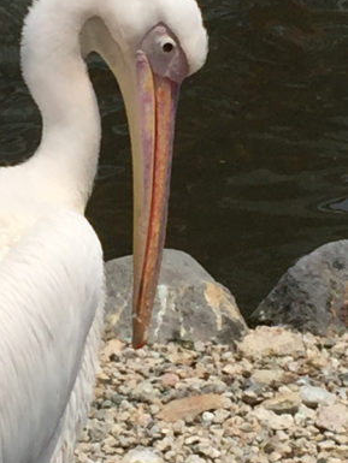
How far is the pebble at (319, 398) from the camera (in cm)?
456.6
